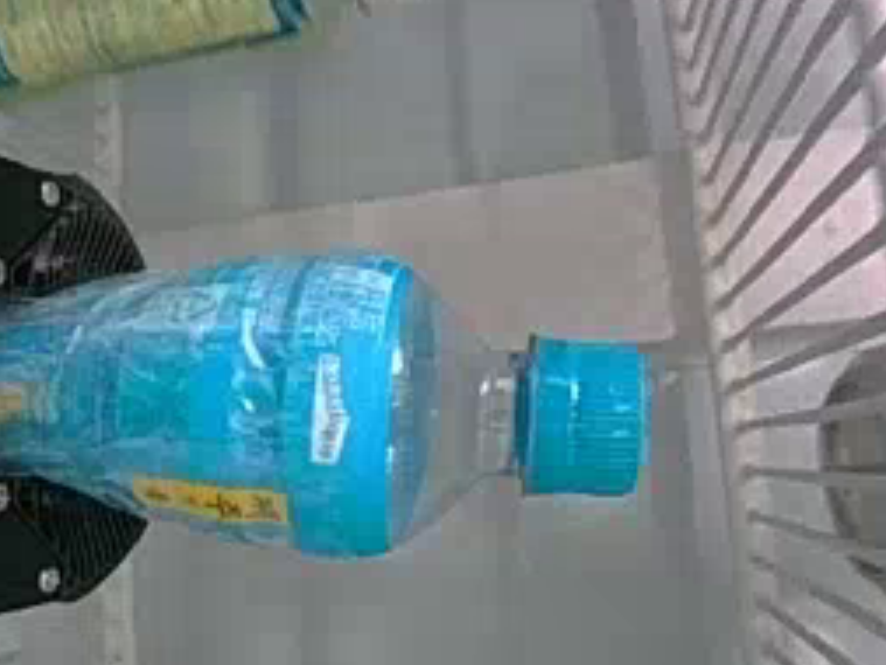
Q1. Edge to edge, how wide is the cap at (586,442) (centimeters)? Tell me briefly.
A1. The cap at (586,442) is roughly 2.1 centimeters across.

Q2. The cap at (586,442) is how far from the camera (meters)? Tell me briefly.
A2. In this image, the depth of the cap at (586,442) is roughly 0.137 meters.

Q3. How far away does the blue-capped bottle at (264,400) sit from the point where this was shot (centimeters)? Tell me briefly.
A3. Seen from the camera, the blue-capped bottle at (264,400) lies at a depth of 12.5 centimeters.

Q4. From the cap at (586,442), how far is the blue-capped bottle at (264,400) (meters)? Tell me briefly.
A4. distance from the cap at (586,442) to the blue-capped bottle at (264,400) is roughly 0.058 meters

